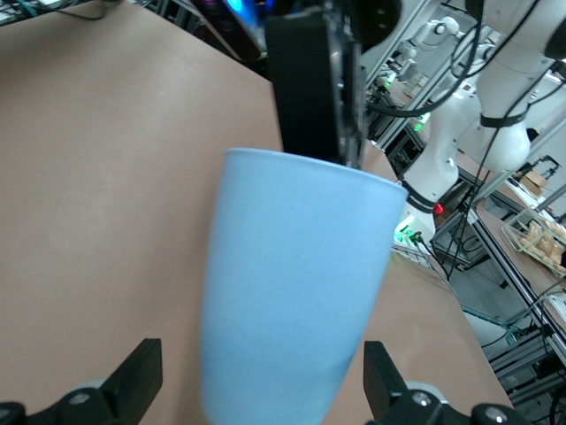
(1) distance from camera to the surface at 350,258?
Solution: 141 mm
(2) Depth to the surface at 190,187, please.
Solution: 653 mm
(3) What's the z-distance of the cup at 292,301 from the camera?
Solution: 139 mm
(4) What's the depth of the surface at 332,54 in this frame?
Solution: 168 mm
